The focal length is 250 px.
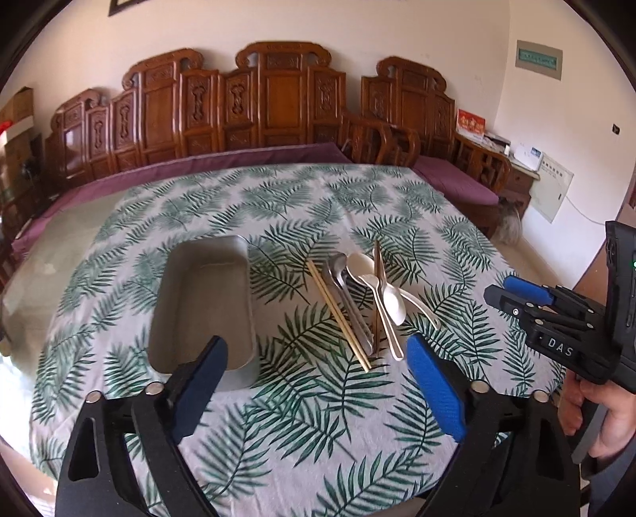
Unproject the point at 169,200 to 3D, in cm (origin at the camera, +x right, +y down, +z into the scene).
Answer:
(-37.7, -17.8, 52.1)

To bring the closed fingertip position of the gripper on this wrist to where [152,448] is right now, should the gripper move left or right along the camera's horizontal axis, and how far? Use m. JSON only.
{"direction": "left", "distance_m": 0.047}

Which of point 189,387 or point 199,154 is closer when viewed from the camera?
point 189,387

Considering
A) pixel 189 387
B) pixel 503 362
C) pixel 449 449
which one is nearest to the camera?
pixel 189 387

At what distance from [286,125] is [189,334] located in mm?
1231

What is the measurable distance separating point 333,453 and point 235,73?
1.51 meters

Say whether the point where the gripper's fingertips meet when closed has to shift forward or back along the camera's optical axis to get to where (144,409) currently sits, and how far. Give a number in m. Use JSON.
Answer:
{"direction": "back", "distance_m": 0.072}

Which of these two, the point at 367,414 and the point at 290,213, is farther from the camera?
the point at 290,213

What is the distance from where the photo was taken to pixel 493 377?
0.830 ft

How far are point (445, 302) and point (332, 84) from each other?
130.6 centimetres

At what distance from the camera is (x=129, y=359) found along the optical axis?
0.769 ft

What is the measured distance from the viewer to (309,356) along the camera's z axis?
0.28 m

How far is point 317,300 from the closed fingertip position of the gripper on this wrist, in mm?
208

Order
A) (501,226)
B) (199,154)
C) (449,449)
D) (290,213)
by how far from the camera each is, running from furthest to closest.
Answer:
1. (501,226)
2. (199,154)
3. (290,213)
4. (449,449)

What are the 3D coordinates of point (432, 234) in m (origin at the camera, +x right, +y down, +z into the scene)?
(0.250, -0.080, 0.487)

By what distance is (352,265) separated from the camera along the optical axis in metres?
0.36

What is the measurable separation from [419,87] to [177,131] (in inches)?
57.74

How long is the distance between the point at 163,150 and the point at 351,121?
103.2 cm

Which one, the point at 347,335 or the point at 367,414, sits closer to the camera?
the point at 367,414

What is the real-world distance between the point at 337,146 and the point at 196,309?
1.24 meters

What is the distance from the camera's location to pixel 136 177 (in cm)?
91.6

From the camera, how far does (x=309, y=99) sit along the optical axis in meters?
1.09

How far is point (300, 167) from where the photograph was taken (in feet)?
2.26

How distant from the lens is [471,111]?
4.119 feet

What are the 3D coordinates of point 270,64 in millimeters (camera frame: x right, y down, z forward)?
(-250, -1103, 941)

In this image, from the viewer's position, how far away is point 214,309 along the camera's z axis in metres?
0.31

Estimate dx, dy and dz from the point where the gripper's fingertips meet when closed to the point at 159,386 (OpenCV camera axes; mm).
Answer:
(-60, 9, -60)
